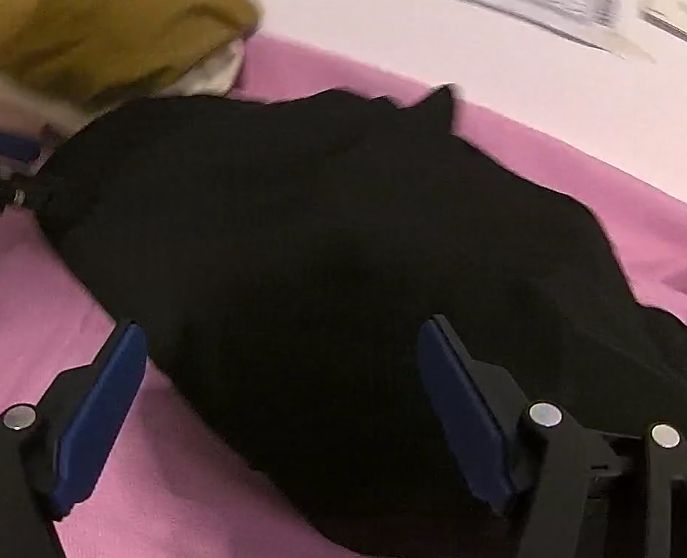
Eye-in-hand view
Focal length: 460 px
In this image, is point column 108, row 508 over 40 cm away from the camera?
no

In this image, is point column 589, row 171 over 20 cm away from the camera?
yes

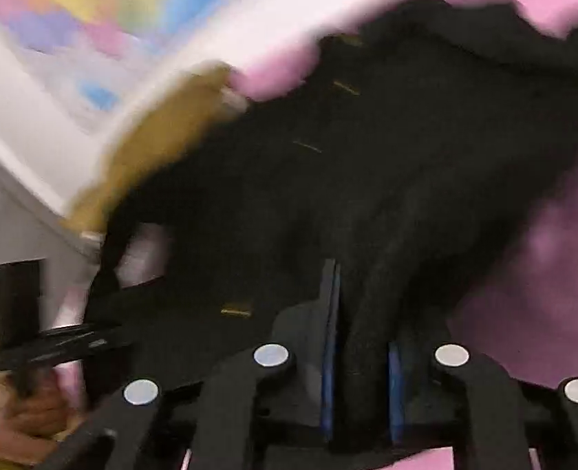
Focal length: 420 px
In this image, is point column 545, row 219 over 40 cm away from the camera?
no

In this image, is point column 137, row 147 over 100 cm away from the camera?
no

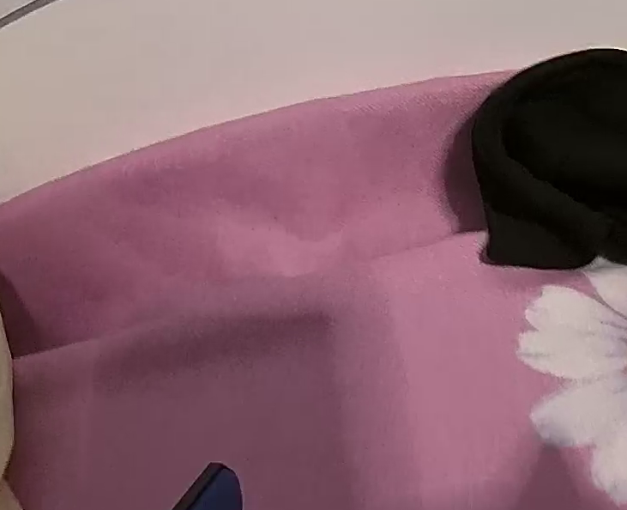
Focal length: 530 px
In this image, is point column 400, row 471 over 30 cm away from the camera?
no

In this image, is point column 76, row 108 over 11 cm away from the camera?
yes

